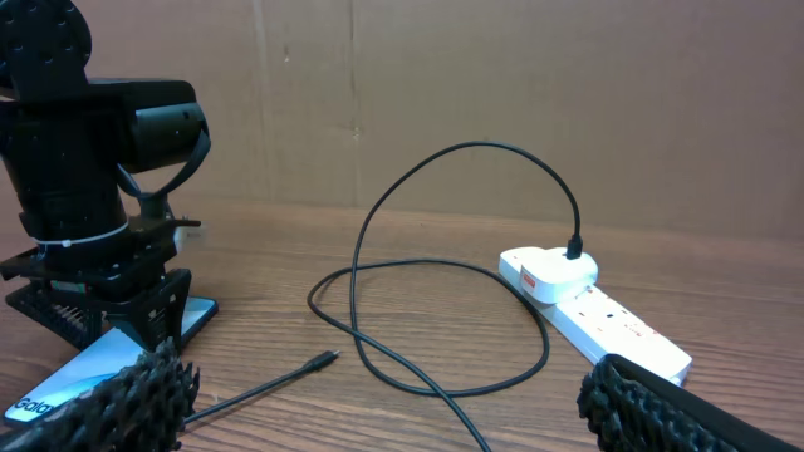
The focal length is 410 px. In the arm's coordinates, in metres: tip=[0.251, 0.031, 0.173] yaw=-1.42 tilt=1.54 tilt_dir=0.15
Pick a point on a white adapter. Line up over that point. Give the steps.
White adapter: pixel (554, 280)
Spot straight below the gripper: below the picture
Gap right in the picture ≈ 0.141 m
Gap up in the picture ≈ 0.241 m
Picture right, in the arm's axes = (cos(yaw), sin(yaw)) = (cos(-1.42), sin(-1.42)) = (0.150, -0.989)
Picture up, in the arm's axes = (-sin(yaw), cos(yaw)) = (0.989, 0.150)
Move = gap right × picture right + gap up × picture up = 0.141 × (0.150, -0.989) + 0.241 × (0.989, 0.150) = (0.259, -0.103) m
Goal = tip + move = (0.251, 0.031) + (0.259, -0.103) = (0.510, -0.072) m
Distance to move = √(0.259² + (-0.103)²) = 0.279 m
Lined up already (within 0.02 m)? 0.279 ≥ 0.02, so no
